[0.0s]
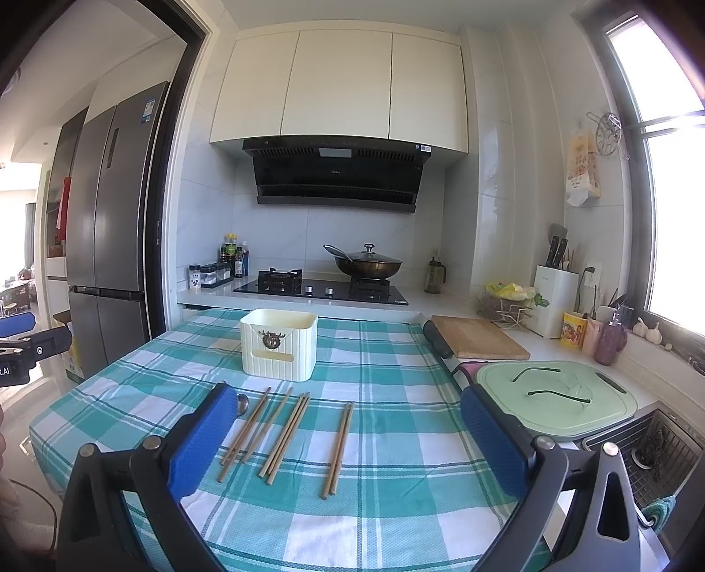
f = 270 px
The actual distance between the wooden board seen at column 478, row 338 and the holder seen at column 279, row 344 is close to 52.0 cm.
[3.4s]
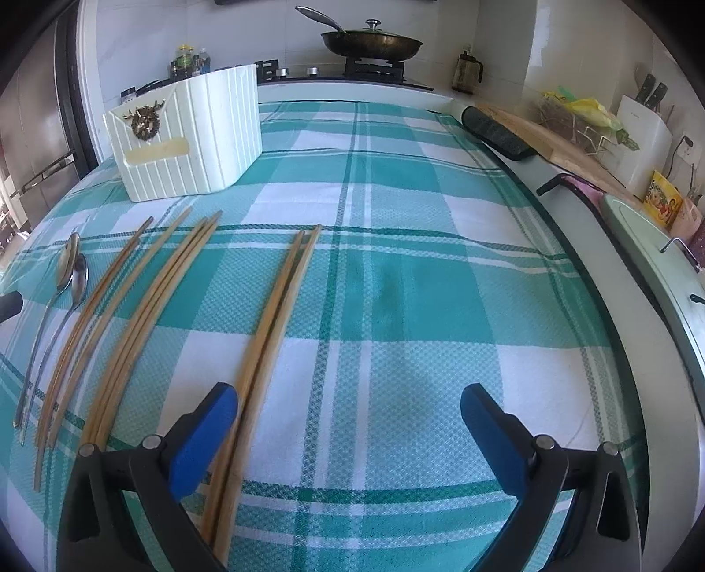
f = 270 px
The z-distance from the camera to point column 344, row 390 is 12.4 cm.
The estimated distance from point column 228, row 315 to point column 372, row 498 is 12.3 cm.
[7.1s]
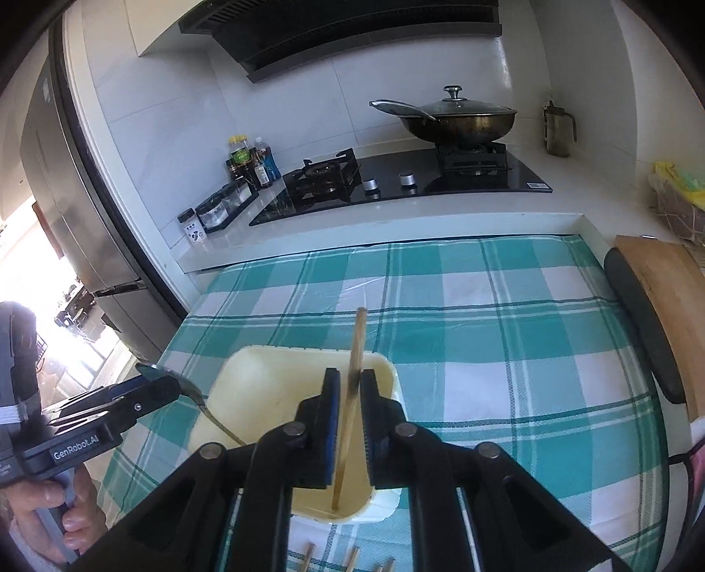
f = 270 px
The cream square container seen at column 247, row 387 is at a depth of 24.1 cm.
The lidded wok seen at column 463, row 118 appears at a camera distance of 44.3 cm.
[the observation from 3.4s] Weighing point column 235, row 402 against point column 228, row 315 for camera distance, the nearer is point column 235, row 402.
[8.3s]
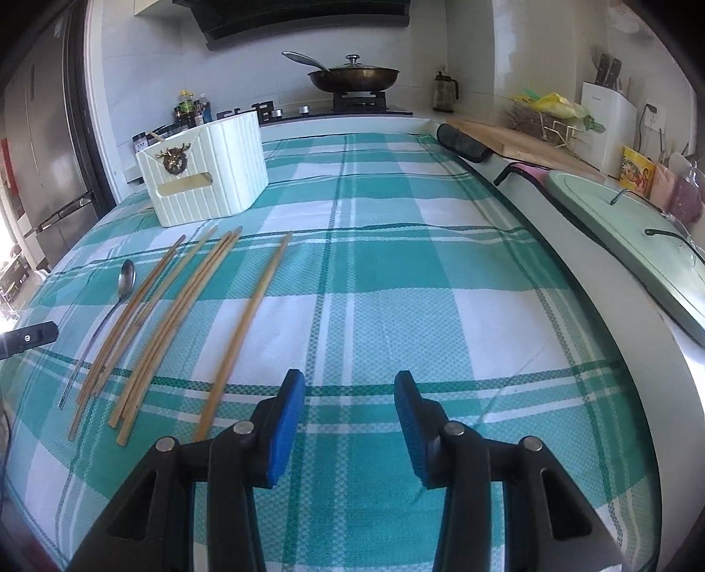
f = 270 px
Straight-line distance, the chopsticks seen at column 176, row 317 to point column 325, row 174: 31.9 cm.
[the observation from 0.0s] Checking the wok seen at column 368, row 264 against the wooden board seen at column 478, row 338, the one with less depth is the wooden board.
